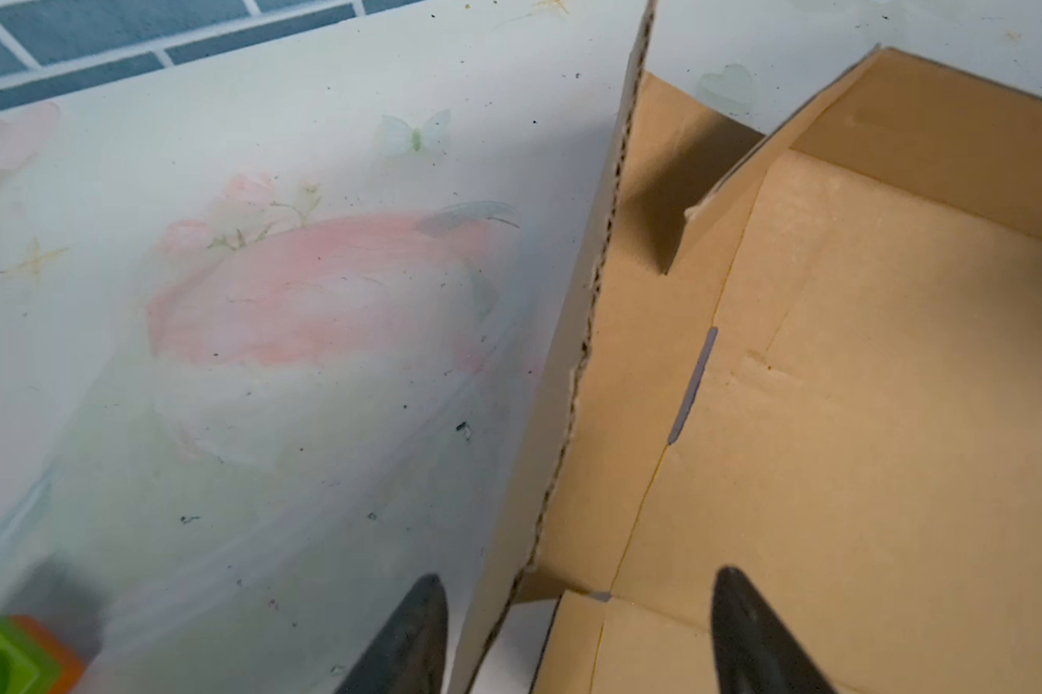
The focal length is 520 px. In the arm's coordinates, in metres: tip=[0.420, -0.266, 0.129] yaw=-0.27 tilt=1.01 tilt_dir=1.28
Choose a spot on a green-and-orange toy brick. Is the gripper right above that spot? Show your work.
Green-and-orange toy brick: pixel (6, 669)
Where the gripper would land: (560, 611)
Error right in the picture ≈ -0.182 m
Error up in the picture ≈ -0.014 m
Picture right, in the arm's axes = (cos(yaw), sin(yaw)) = (cos(-0.27), sin(-0.27)) = (0.964, -0.267)
Picture up, in the arm's axes = (-sin(yaw), cos(yaw)) = (0.267, 0.964)
Move = error right * picture right + error up * picture up = -0.182 * (0.964, -0.267) + (-0.014) * (0.267, 0.964) = (-0.179, 0.035) m
New position = tip + move = (0.420, -0.266) + (-0.179, 0.035) = (0.241, -0.231) m
Distance to move = sqrt((-0.179)^2 + 0.035^2) = 0.182 m
Lined up (within 0.02 m)? 0.182 >= 0.02, so no
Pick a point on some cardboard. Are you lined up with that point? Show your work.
Cardboard: pixel (965, 379)
Where the gripper would land: (560, 611)
Error right in the picture ≈ 0.126 m
Error up in the picture ≈ 0.057 m
Picture right, in the arm's axes = (cos(yaw), sin(yaw)) = (cos(-0.27), sin(-0.27)) = (0.964, -0.267)
Picture up, in the arm's axes = (-sin(yaw), cos(yaw)) = (0.267, 0.964)
Move = error right * picture right + error up * picture up = 0.126 * (0.964, -0.267) + 0.057 * (0.267, 0.964) = (0.137, 0.021) m
New position = tip + move = (0.420, -0.266) + (0.137, 0.021) = (0.557, -0.245) m
Distance to move = sqrt(0.137^2 + 0.021^2) = 0.139 m
Lined up (within 0.02 m)? 0.139 >= 0.02, so no
